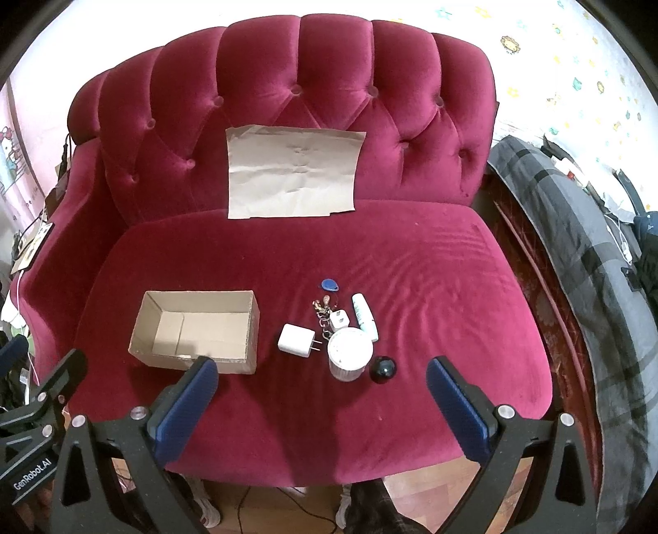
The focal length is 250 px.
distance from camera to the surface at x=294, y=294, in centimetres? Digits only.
46.5
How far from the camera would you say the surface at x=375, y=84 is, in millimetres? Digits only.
455
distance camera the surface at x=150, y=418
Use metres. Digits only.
0.062
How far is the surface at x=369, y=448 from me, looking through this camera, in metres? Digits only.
0.322
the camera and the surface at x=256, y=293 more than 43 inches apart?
no
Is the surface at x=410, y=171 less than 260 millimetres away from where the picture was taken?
no
